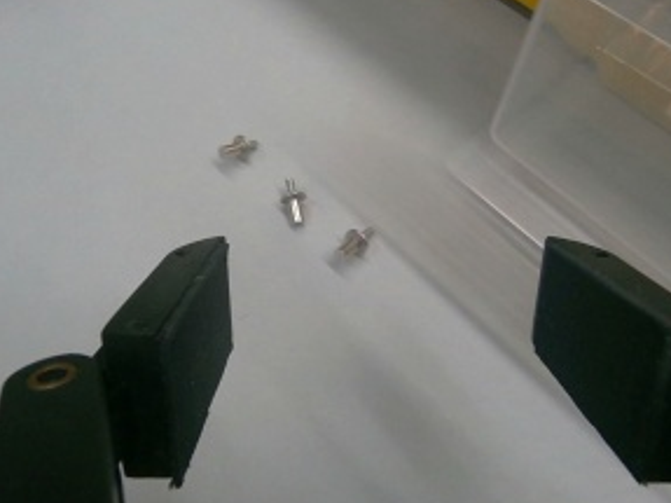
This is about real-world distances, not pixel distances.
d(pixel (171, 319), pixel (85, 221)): 0.13 m
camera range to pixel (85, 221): 0.18 m
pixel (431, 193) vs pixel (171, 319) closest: pixel (171, 319)
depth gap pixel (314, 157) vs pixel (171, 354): 0.13 m
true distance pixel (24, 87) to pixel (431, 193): 0.17 m
